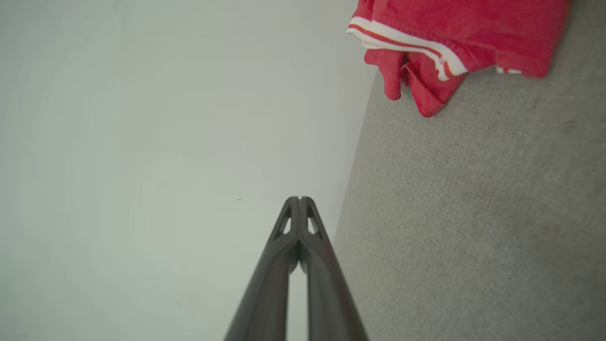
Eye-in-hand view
Q: Point to the garment, then give the depth in cm.
A: (454, 33), 12.1 cm
Q: Range to pixel (126, 17)? (in cm) Digits only.
A: 42.5
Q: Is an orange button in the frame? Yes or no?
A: no
